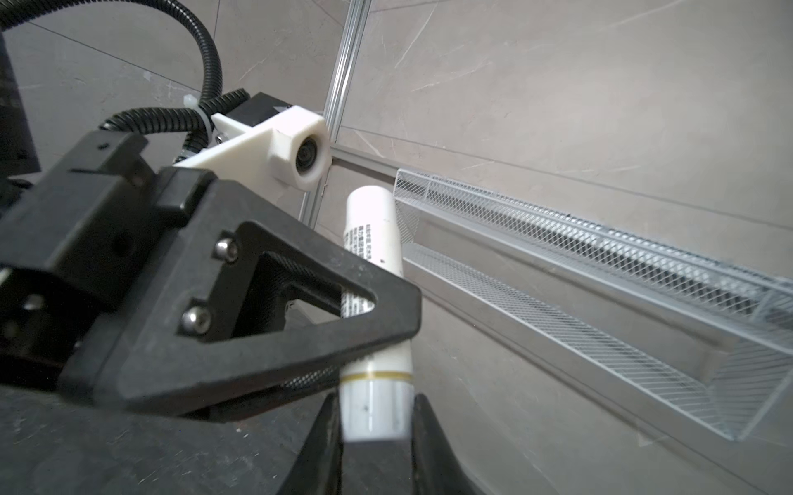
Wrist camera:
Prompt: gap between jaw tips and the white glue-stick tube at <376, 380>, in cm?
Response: 1.8 cm

